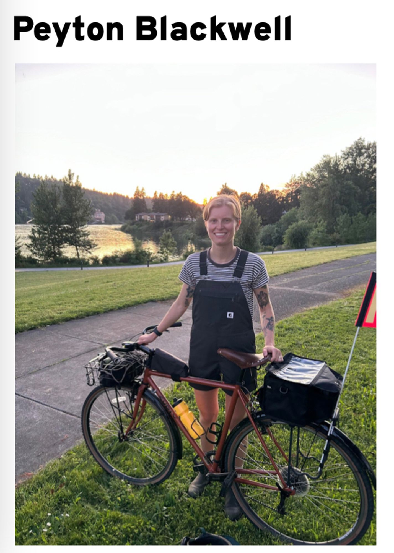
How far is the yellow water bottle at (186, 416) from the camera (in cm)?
220.9
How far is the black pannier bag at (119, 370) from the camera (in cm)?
223.0
